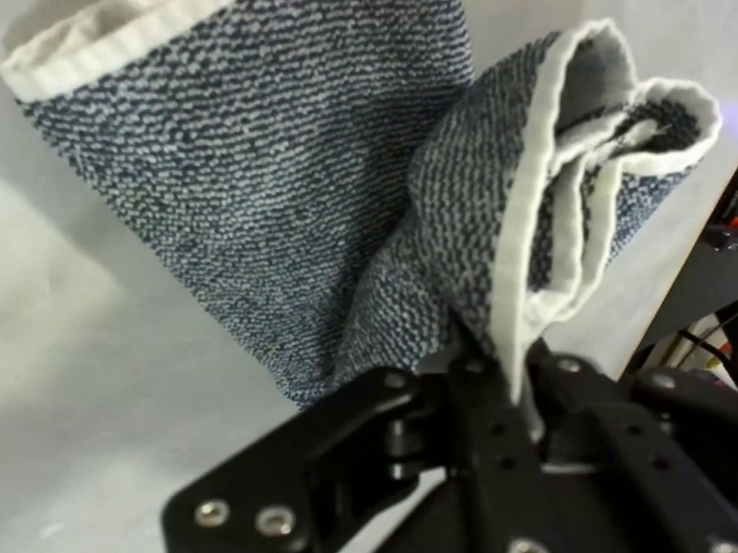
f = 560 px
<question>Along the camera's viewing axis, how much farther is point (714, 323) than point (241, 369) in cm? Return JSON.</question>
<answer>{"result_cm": 149.7}</answer>
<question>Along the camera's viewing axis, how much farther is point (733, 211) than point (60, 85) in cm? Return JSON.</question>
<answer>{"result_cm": 38.6}</answer>
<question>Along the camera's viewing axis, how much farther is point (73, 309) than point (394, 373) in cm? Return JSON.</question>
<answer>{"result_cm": 8.9}</answer>
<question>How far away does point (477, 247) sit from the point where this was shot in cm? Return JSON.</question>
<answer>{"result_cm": 13.7}</answer>
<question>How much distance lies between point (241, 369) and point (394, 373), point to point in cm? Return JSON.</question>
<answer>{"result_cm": 17.0}</answer>
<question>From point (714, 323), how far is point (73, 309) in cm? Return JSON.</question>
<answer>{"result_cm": 198.6}</answer>
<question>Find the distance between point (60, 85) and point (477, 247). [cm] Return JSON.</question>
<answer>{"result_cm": 10.3}</answer>
